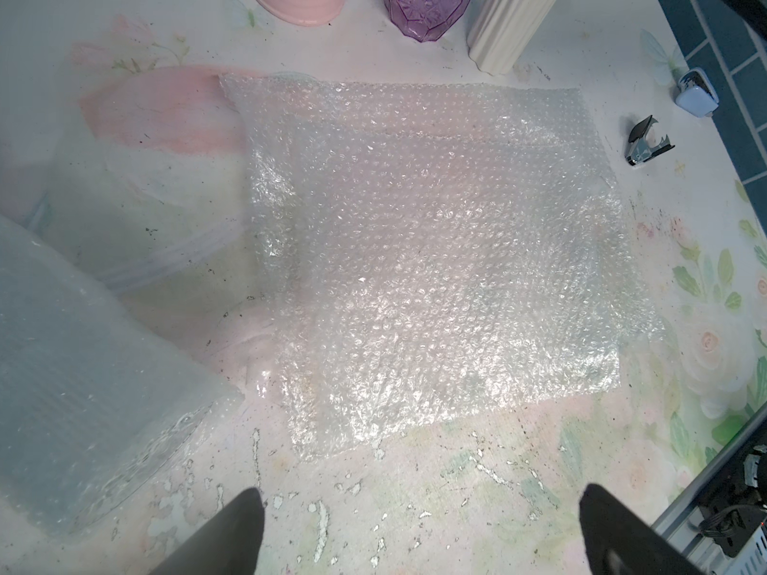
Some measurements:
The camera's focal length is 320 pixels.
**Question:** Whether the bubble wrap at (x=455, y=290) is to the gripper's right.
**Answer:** Yes.

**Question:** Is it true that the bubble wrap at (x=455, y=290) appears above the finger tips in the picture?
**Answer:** Yes.

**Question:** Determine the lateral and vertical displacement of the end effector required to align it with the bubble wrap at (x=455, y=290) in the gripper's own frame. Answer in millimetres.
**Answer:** Right 31 millimetres and down 38 millimetres.

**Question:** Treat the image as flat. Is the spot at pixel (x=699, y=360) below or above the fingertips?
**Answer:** Above.

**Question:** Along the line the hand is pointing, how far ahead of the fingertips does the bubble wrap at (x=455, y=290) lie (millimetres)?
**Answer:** 215 millimetres.

